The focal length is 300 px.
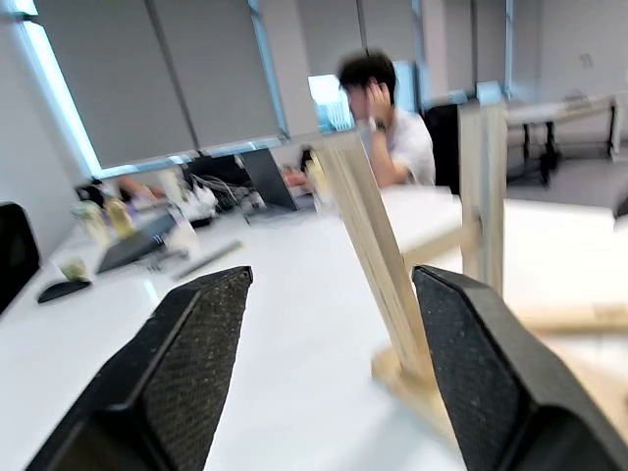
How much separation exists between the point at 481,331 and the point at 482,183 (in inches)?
10.24

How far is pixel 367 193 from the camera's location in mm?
205

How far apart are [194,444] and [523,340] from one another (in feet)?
0.232

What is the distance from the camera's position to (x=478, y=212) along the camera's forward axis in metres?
0.289

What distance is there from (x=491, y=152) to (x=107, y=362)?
300 millimetres

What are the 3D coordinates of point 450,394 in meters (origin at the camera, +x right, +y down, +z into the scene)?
(0.032, 0.034, 0.073)

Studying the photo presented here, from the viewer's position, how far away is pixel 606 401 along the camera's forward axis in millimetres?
227

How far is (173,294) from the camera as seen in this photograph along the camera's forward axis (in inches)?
2.82

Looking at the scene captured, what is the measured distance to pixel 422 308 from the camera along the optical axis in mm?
93

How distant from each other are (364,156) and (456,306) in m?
0.154

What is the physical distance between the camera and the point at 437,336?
8.1cm

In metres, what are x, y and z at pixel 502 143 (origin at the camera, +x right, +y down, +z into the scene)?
(0.157, -0.096, 0.259)

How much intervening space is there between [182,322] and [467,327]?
61 mm

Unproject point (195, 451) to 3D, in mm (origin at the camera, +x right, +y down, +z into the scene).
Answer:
(-27, 43, 64)

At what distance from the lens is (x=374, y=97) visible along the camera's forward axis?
3.155 feet

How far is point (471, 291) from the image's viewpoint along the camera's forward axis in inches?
2.70

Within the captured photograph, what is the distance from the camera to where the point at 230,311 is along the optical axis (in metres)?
0.084

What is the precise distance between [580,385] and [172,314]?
78mm
